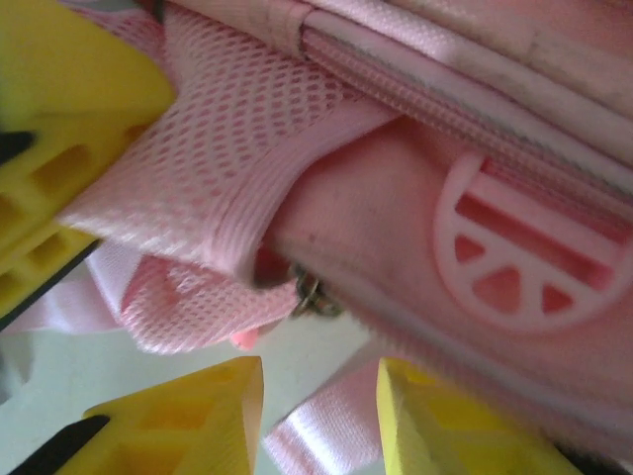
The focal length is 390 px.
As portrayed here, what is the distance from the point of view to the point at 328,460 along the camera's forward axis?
5.62 inches

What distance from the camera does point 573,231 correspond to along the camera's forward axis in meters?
0.067

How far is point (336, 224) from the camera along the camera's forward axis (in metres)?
0.070

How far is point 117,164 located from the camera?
0.074 meters

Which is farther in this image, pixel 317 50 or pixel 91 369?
pixel 91 369

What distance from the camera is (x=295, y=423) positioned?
148 mm

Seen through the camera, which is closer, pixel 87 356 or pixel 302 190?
pixel 302 190

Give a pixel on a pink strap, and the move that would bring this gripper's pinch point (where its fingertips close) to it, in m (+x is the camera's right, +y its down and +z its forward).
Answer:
(331, 427), offset (0.005, 0.037, 0.049)

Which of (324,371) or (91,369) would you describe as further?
(91,369)

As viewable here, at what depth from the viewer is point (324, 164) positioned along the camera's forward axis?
0.246 ft

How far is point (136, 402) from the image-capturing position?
0.069 meters

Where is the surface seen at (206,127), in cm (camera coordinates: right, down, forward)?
(-2.1, -2.2, 7.7)

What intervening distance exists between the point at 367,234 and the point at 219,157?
3.2 cm

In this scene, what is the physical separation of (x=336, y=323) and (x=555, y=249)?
0.089 metres

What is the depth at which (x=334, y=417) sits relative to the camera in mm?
143

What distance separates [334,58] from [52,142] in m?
0.051

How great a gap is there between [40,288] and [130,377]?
4.52 inches

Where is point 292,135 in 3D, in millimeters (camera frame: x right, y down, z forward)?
(-4, -20, 76)
